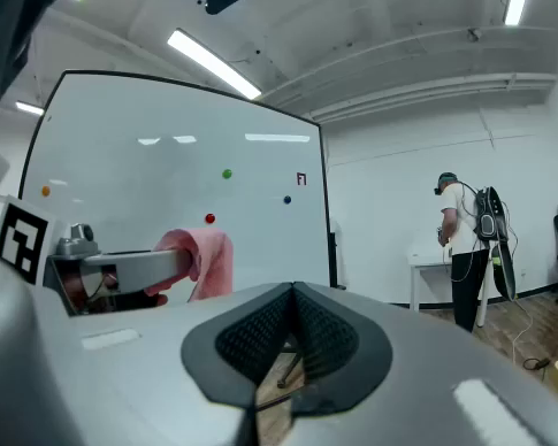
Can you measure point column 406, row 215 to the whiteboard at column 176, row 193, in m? 2.38
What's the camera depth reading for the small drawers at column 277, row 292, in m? Not in view.
